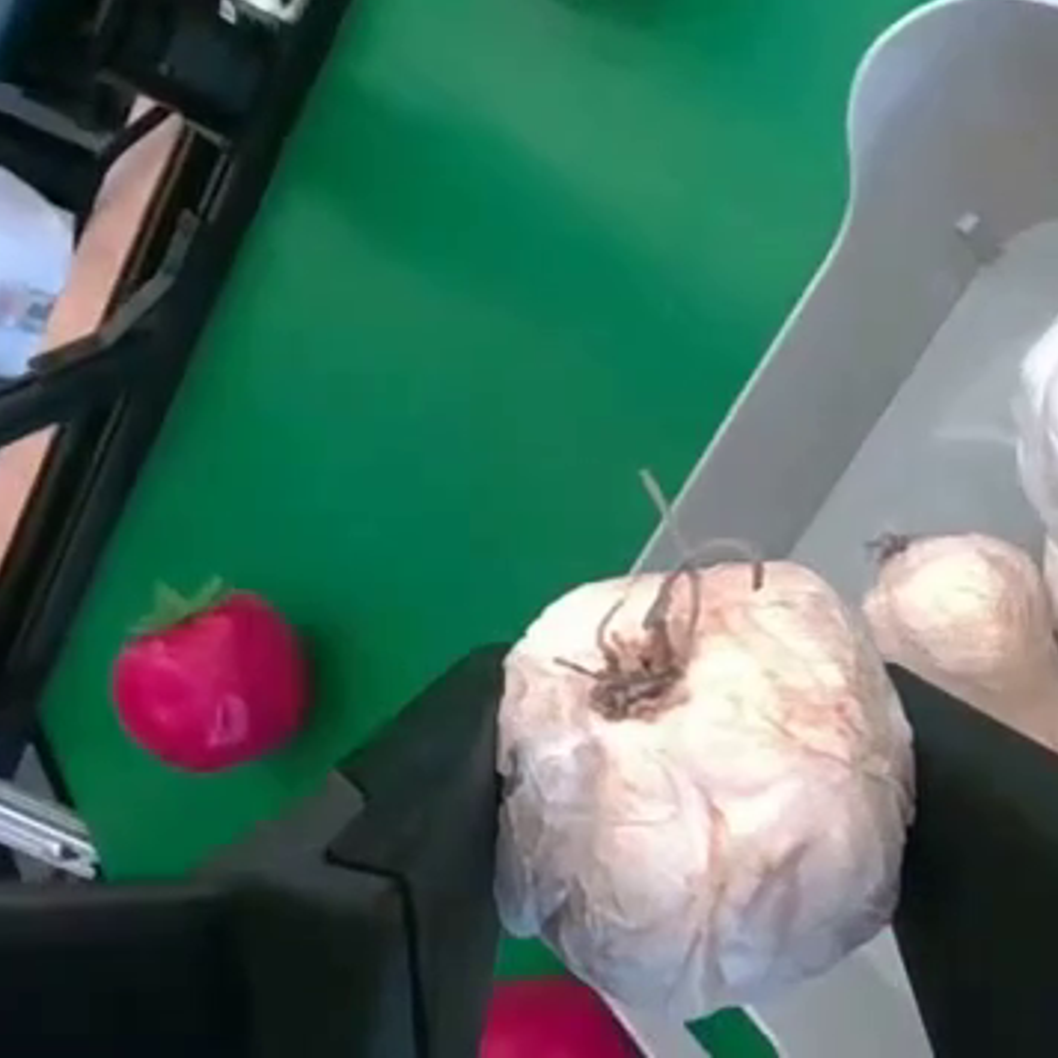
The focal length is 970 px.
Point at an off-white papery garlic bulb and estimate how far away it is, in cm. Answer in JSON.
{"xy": [958, 613], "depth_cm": 20.0}
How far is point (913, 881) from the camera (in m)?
0.09
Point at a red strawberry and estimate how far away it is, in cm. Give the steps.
Position in the image: (212, 670)
Edge pixels: (161, 758), (268, 605)
Size in pixels = sqrt((268 - 161)**2 + (758 - 605)**2) = 187 px
Real size ~ 6.6 cm
Depth = focal length * real size / size in pixels = 970 * 6.6 / 187 = 34.2 cm
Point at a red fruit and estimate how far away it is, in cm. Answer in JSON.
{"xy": [548, 1014], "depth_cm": 25.0}
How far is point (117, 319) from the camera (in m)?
0.47
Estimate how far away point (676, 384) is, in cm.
30.0
